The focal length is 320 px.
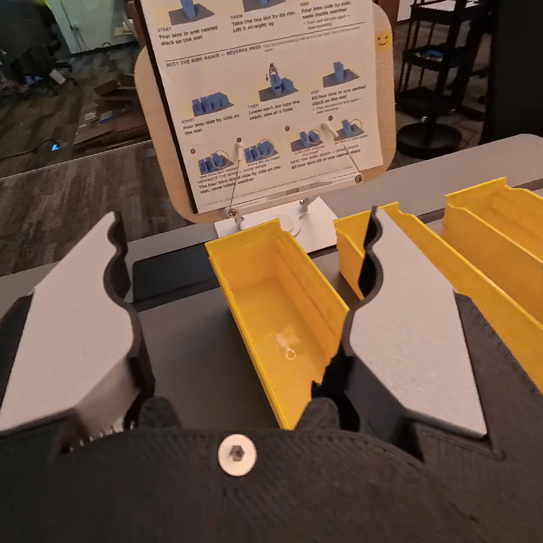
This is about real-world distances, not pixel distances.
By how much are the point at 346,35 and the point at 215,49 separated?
0.171 m

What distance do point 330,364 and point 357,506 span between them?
1.177ft

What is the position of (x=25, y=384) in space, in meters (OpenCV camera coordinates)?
(-0.050, 0.022, 0.064)

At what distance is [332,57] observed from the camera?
390 mm

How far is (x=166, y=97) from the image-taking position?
351 millimetres

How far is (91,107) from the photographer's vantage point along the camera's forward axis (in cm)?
286.5

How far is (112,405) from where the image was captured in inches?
2.72

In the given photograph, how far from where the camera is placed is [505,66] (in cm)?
80.6

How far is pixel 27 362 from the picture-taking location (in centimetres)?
6.7

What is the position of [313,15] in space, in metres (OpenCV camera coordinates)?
(0.051, -0.320, 0.362)

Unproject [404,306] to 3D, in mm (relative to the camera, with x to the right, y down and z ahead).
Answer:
(33, 8, 86)

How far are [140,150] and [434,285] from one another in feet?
9.211

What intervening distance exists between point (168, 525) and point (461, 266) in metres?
0.427

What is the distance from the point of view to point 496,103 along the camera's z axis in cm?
84.3

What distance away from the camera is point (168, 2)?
31.2 cm

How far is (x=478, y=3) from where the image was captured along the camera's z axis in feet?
5.870

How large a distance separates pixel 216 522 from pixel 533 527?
0.149ft
